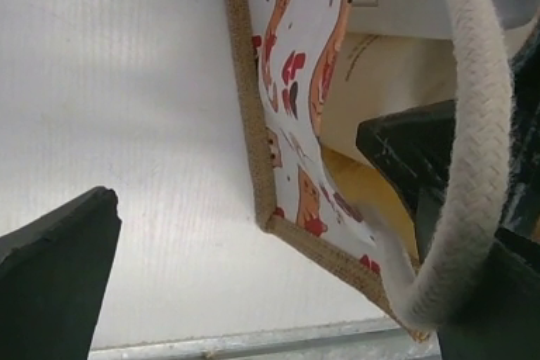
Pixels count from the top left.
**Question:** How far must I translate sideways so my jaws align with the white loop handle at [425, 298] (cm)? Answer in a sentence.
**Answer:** That's 3.3 cm to the right.

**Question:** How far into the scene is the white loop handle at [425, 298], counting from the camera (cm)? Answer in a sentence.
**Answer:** The camera is 11.4 cm from the white loop handle at [425, 298].

